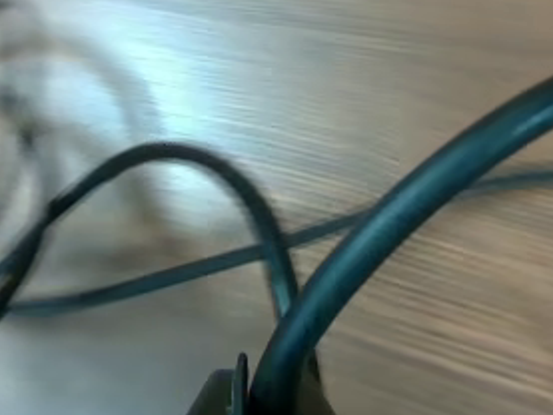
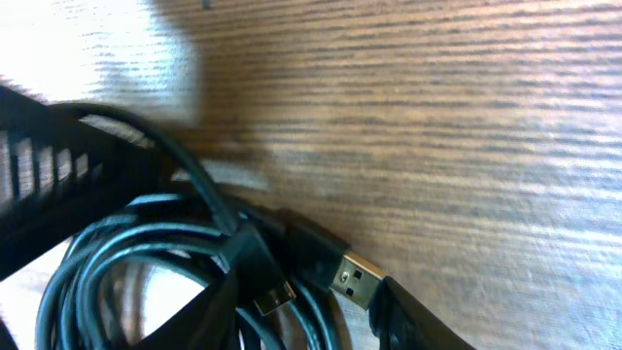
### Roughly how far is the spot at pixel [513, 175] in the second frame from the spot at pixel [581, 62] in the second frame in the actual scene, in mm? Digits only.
30

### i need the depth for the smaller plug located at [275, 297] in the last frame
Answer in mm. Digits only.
96

